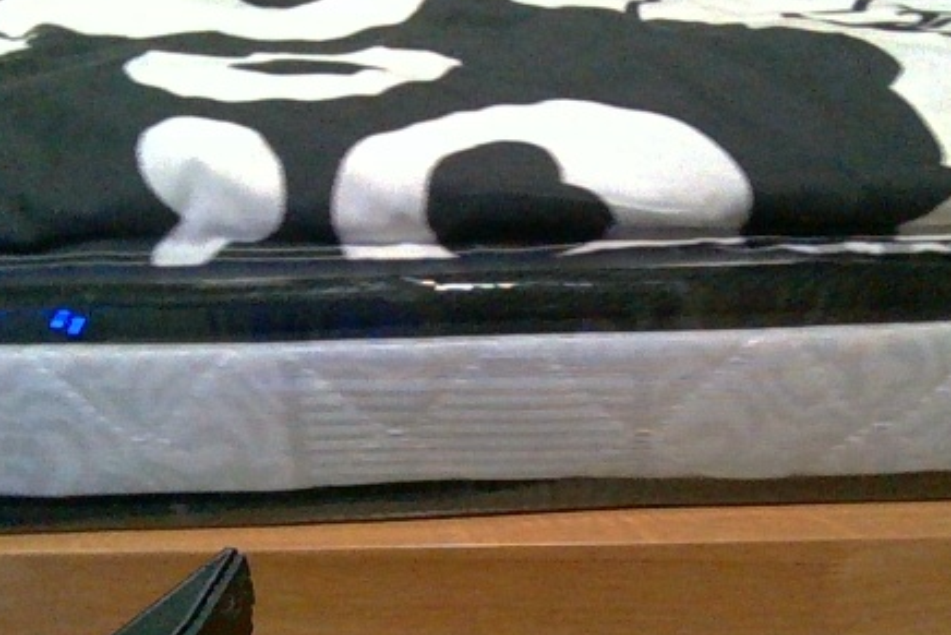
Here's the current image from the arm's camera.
(1) Say the depth of the black-and-white quilt at [188, 86].
Options: 11 in | 6 in
Solution: 11 in
(2) Compute the x-y correction (tool frame, no approach) needed to point the gripper at the black-and-white quilt at [188, 86].
Options: right: 5 in / up: 0 in | left: 5 in / up: 0 in
Solution: left: 5 in / up: 0 in
